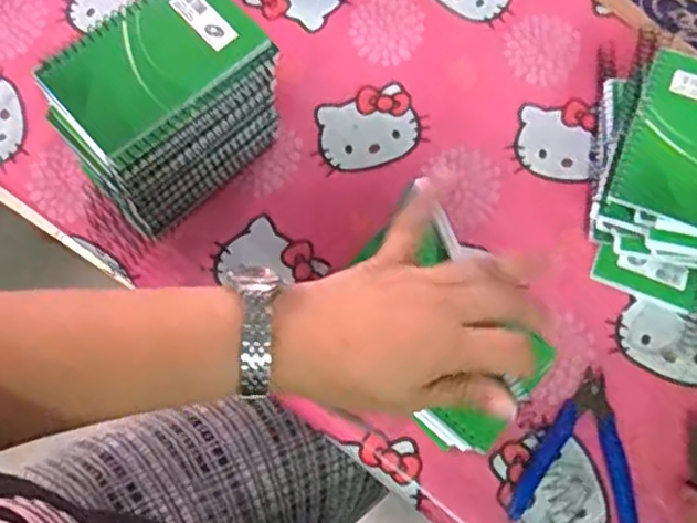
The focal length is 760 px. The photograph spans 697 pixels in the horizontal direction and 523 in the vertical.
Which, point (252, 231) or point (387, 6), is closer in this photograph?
point (252, 231)

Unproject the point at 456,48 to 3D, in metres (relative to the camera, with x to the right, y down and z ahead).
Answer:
(0.088, -0.179, 0.646)

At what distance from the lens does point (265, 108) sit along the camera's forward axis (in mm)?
545

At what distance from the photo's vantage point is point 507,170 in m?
0.616

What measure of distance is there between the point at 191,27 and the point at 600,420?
0.389 meters

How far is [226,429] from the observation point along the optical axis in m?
0.552

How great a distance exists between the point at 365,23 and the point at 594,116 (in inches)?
7.97

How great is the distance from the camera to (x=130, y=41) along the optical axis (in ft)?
1.559

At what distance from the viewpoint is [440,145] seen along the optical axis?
2.016 feet

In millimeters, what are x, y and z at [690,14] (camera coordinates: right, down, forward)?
(259, -189, 612)

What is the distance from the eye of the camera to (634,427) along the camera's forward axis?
56.1cm

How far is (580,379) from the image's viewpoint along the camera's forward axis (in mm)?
567

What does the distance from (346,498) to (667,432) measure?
0.768ft

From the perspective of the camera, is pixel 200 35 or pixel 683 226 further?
pixel 683 226

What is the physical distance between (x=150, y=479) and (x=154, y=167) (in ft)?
0.712

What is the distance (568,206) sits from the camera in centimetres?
61.1

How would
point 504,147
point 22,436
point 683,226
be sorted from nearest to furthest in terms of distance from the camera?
point 22,436 < point 683,226 < point 504,147

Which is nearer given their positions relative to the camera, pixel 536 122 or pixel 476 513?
pixel 476 513

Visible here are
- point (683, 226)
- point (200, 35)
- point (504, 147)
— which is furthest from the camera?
point (504, 147)

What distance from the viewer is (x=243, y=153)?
0.569m

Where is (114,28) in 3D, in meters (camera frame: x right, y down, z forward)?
(-0.152, -0.151, 0.476)

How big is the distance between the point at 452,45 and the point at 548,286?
0.218m

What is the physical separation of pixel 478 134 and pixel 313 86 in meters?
0.139
